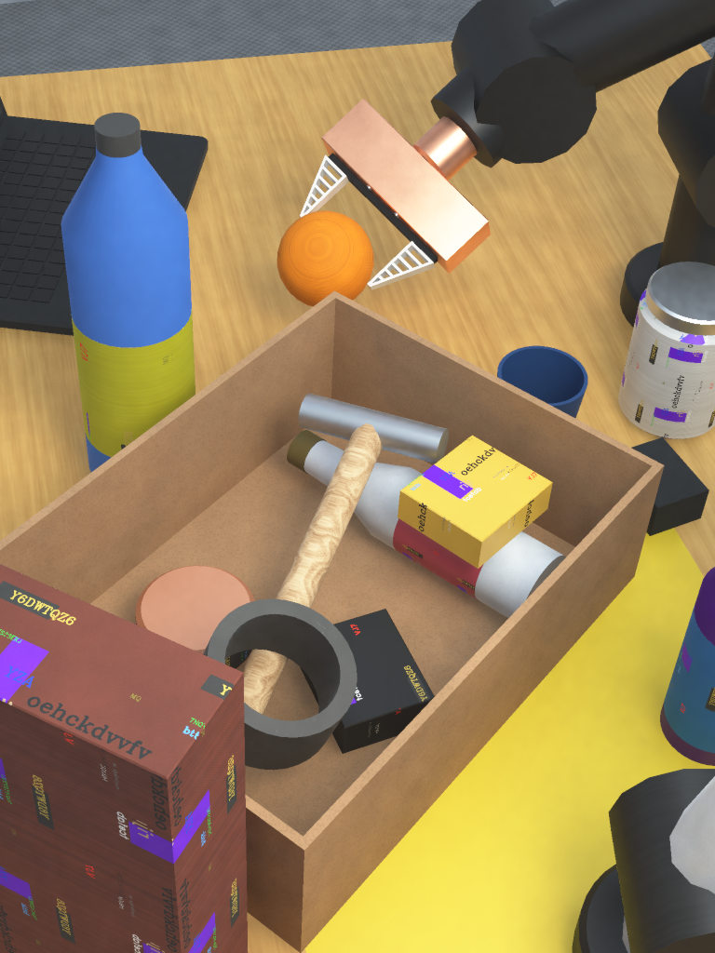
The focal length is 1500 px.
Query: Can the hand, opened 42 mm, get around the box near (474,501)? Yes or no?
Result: no
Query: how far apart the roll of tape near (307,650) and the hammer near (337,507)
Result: 122 mm
